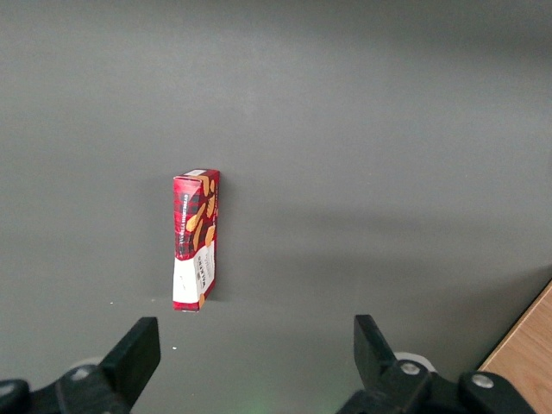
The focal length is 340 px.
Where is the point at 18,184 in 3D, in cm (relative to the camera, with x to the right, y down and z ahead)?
(-41.8, -4.4, 53.5)

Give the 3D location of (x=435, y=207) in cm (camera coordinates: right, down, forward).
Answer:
(25.6, -0.7, 54.2)

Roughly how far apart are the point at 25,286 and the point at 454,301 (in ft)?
2.47

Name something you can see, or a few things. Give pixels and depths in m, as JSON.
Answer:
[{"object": "biscuit box", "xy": [196, 239], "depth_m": 0.503}]

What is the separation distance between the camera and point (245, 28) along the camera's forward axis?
47.6 cm

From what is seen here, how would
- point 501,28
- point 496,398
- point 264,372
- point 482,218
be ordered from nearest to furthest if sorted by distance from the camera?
1. point 496,398
2. point 501,28
3. point 482,218
4. point 264,372

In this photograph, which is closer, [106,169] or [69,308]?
[106,169]

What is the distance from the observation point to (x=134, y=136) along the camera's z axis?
51.6cm

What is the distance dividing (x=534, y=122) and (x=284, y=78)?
15.29 inches

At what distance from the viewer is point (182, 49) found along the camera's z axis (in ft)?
1.59

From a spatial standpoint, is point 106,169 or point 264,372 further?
point 264,372

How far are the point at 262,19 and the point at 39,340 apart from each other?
67.4 cm

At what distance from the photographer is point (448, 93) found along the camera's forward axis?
497 millimetres

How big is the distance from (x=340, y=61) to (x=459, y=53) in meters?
0.17

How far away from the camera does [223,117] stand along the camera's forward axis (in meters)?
0.51

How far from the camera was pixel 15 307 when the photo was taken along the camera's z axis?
59.4 cm

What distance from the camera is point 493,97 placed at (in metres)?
0.50

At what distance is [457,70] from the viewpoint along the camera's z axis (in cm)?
48.8
